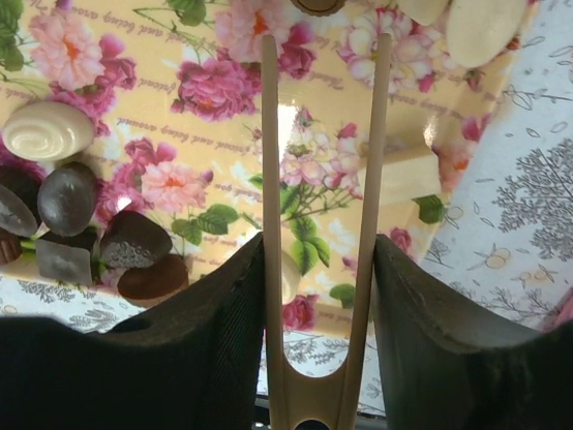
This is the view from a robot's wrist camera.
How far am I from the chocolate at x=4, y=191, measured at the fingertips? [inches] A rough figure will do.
Something like 6 inches.

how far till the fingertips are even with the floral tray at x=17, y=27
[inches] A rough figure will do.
About 3 inches, forward only.

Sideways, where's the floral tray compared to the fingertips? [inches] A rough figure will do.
5 inches to the left, roughly.

